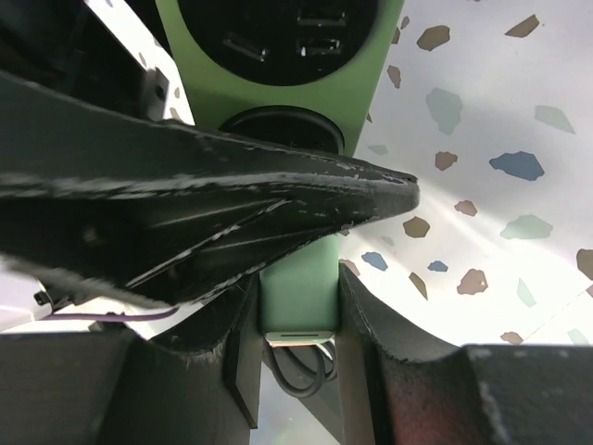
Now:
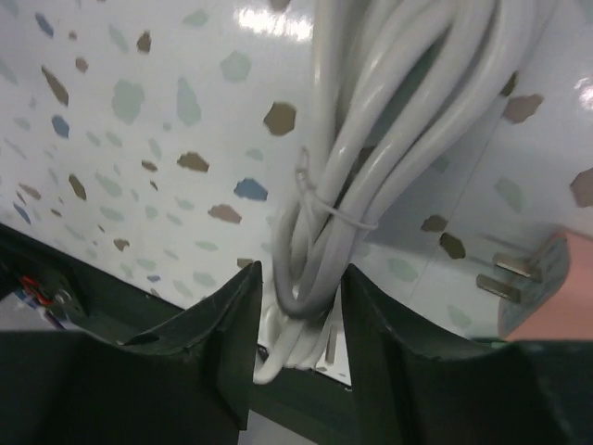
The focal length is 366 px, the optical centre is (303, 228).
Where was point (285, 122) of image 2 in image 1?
[419, 231]
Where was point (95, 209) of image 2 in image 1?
hidden
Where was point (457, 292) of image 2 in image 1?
hidden
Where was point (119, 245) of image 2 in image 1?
hidden
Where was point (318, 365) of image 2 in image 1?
hidden
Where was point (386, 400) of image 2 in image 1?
on the gripper
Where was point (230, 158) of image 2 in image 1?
[367, 235]
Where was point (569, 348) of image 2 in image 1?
on the gripper
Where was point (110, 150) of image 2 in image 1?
hidden
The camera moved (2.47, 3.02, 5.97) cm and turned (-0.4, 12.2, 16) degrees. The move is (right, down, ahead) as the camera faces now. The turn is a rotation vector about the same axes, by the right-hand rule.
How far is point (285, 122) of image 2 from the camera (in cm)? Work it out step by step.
In image 1: (419, 231)
Lens distortion: small
Without the rotation = (419, 231) rotated by (0.4, -12.2, -16) degrees = (335, 208)
Disparity in y = 208 − 122 = 86 px
Pixels from centre = 208 − 228 = -20 px
Depth = (focal length × move down − pixels from centre × move ahead) ÷ disparity = (366 × 3.02 − (-20) × 5.97) ÷ 86 = (1105.32 − (-119.4)) ÷ 86 = 1224.72 ÷ 86 = 14.2 cm
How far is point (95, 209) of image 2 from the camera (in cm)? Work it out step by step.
In image 1: hidden, so can't triangulate
Depth ≈ 24.1 cm
